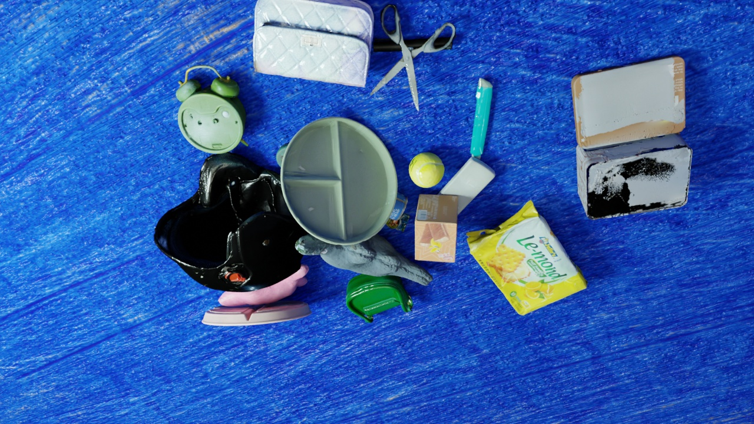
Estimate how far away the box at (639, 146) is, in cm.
94.1
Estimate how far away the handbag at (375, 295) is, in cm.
118.7
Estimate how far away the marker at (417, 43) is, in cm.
90.1
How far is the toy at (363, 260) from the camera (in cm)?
106.7
